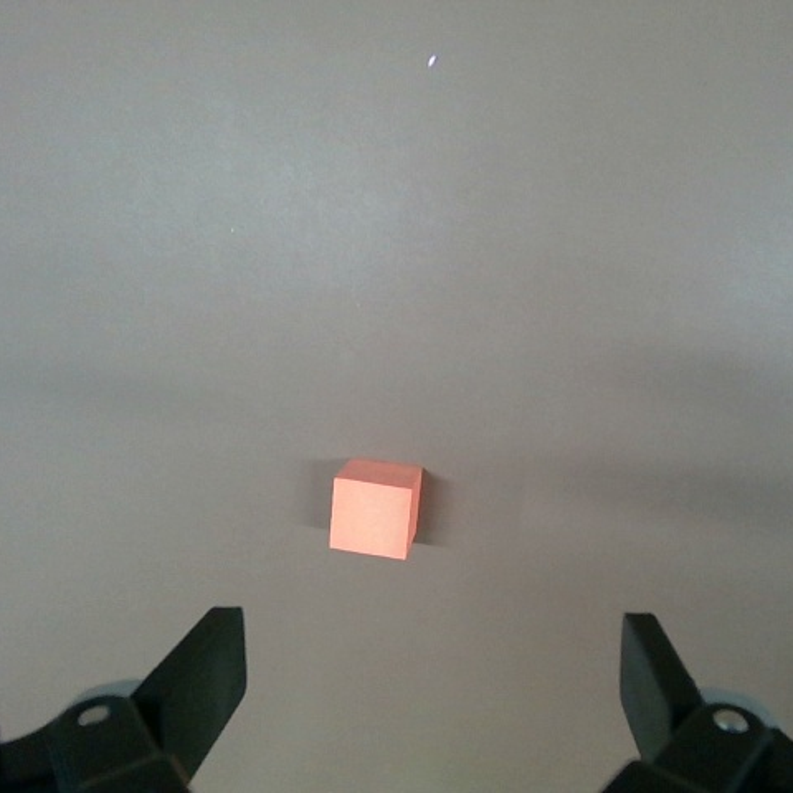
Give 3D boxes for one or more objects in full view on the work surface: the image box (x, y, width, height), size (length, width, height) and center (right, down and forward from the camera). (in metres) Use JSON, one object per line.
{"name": "orange cube", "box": [329, 459, 94, 101], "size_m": [0.067, 0.065, 0.059], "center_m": [-0.012, 0.088, 0.536]}

